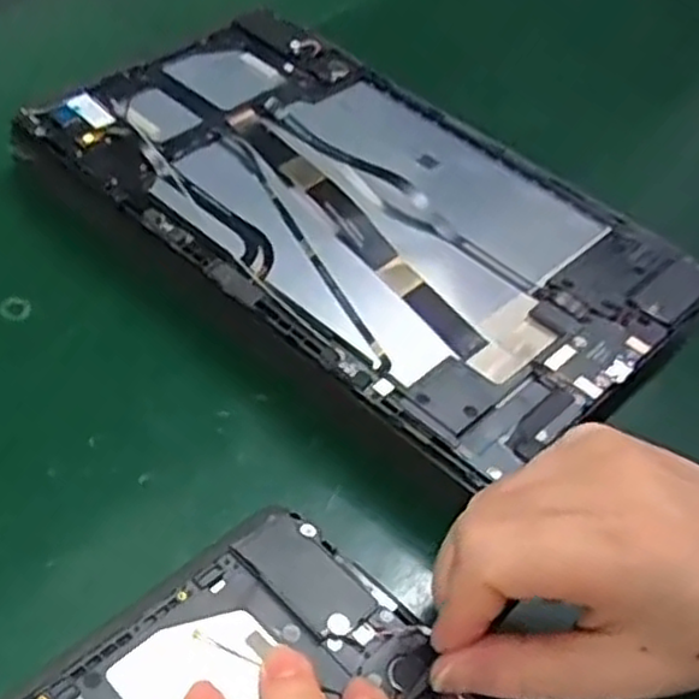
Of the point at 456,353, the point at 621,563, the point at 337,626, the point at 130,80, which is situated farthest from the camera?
the point at 130,80

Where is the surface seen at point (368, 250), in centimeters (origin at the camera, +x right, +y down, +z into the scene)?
(0.5, -3.4, 32.2)

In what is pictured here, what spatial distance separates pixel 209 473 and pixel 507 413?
0.323 feet

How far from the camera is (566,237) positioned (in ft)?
1.174

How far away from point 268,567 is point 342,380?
7.8 cm

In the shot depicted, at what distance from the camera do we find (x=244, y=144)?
35.5cm

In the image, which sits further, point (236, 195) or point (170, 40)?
point (170, 40)

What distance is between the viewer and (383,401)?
0.888 ft

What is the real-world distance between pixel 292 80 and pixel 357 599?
10.08 inches

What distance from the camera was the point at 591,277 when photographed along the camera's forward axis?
33.3 cm

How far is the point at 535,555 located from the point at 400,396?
98 millimetres

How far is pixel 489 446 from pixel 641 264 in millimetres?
115

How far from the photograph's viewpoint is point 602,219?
365mm

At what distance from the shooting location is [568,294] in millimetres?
322

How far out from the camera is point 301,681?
0.188 meters

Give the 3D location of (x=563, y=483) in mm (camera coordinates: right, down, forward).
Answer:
(49, 33, 201)

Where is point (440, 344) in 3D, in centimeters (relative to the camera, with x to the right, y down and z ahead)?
(2.9, 0.1, 29.8)

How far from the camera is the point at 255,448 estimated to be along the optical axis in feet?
0.899

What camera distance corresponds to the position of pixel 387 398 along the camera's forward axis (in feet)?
0.891

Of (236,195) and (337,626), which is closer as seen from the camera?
(337,626)

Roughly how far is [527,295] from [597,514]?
5.86 inches

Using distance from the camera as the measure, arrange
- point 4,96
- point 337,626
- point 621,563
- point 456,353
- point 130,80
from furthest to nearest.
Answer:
point 4,96, point 130,80, point 456,353, point 337,626, point 621,563

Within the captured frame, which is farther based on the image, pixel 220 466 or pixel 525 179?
pixel 525 179
